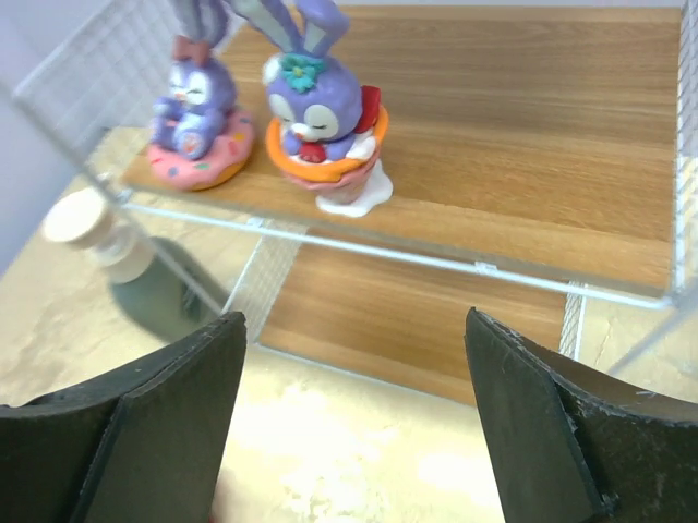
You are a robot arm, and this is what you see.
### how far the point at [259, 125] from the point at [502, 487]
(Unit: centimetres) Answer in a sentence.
The Euclidean distance from the point at [259, 125] to the point at [502, 487] measures 22.8 cm.

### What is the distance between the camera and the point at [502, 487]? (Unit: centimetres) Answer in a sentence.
The point at [502, 487] has a depth from the camera of 11.1 cm.

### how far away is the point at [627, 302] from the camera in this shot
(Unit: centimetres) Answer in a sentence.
From the viewpoint of this photo, the point at [627, 302] is 16.8 cm away.

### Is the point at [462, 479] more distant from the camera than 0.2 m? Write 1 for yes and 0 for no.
1

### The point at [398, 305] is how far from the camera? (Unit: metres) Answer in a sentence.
From the lens, the point at [398, 305] is about 0.442 m away.

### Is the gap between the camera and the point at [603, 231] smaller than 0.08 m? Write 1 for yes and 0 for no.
0

